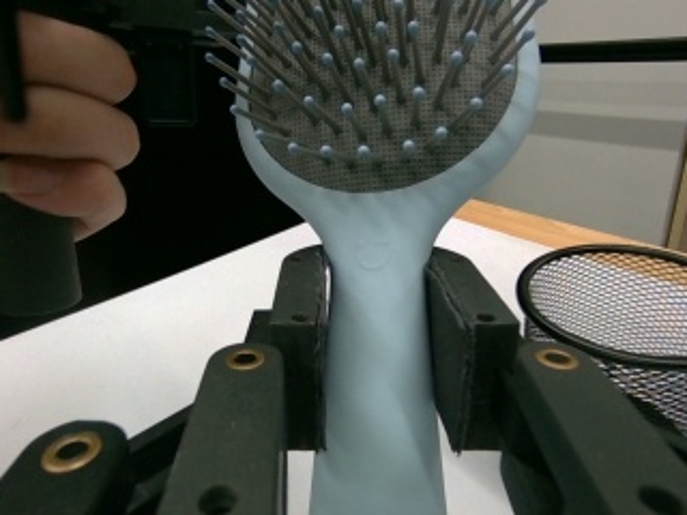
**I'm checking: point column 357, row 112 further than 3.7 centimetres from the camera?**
Yes.

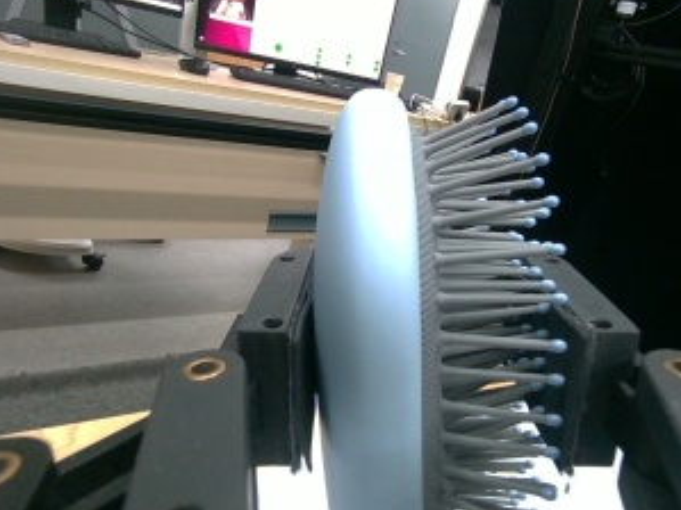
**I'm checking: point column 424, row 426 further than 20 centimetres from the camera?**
No.

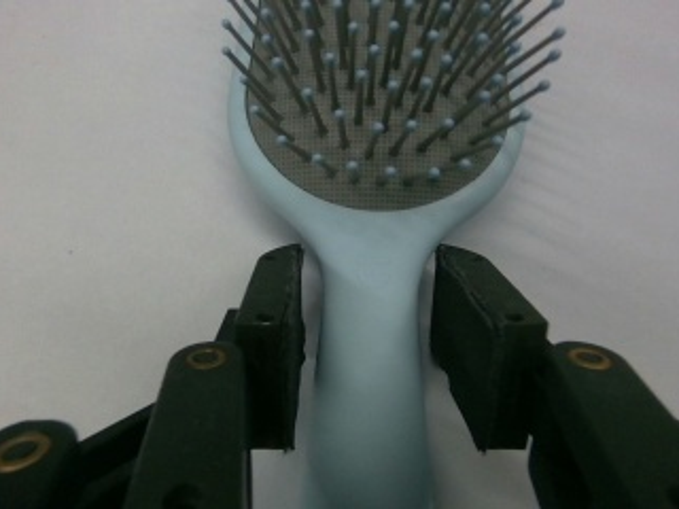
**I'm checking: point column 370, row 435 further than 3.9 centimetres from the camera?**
Yes.

